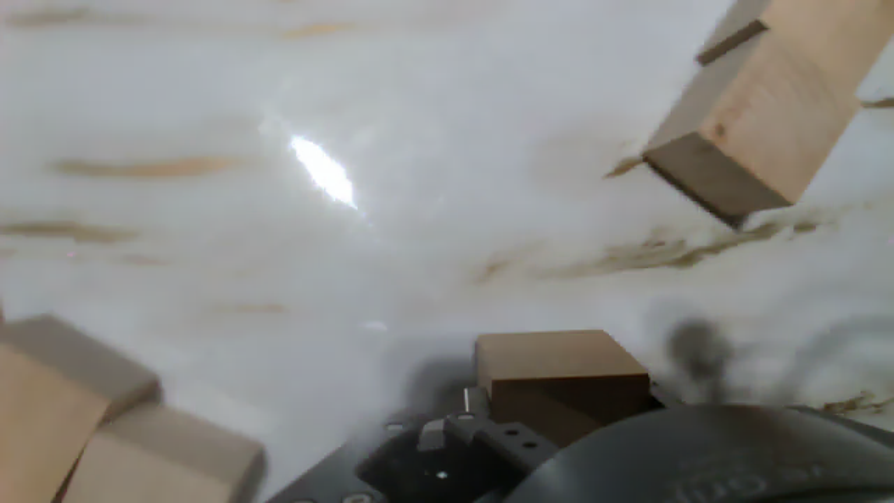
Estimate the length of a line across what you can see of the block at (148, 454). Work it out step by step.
True span ≈ 6.3 cm
Opposite edges: (84, 454), (261, 454)
Span in pixels = 261 - 84 = 177 px
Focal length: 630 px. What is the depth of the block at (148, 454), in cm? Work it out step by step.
Depth = focal length × true span / span in pixels = 630 × 6.3 / 177 = 22.4 cm
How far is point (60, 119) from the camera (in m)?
0.252
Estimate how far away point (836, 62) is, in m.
0.242
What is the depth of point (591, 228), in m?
0.278
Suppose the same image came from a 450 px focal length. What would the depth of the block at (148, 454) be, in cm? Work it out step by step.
Depth = focal length × true span / span in pixels = 450 × 6.3 / 177 = 16.0 cm
